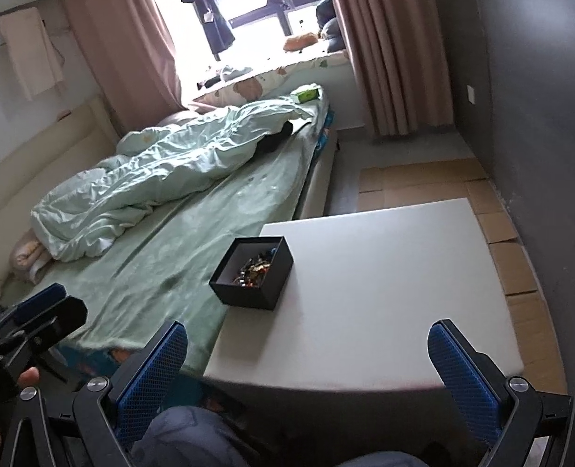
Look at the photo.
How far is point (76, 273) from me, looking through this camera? 32.8 in.
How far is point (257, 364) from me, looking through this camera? 14.5 in.
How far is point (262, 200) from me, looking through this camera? 29.3 in.
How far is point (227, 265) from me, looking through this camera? 19.7 in.
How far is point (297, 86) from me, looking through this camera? 68.1 in.
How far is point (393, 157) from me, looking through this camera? 61.2 in.
